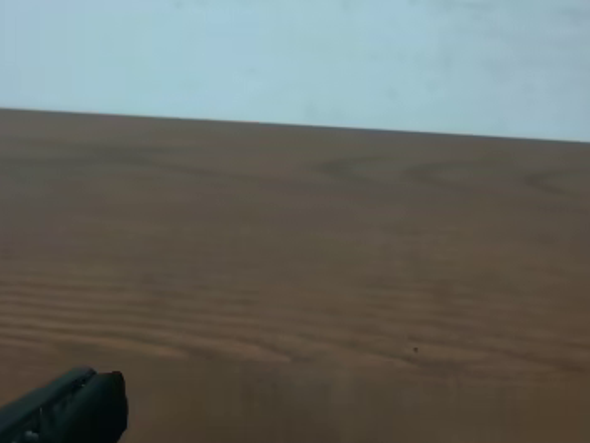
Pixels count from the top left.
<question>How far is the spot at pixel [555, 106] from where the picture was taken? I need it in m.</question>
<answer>0.569 m.</answer>
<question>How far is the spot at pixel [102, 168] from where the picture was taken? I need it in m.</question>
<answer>0.529 m.</answer>
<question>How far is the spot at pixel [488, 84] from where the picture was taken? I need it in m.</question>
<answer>0.567 m.</answer>
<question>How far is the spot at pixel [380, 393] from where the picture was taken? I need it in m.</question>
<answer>0.301 m.</answer>
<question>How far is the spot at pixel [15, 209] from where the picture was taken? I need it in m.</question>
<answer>0.470 m.</answer>
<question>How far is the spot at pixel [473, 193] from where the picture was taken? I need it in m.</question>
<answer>0.486 m.</answer>
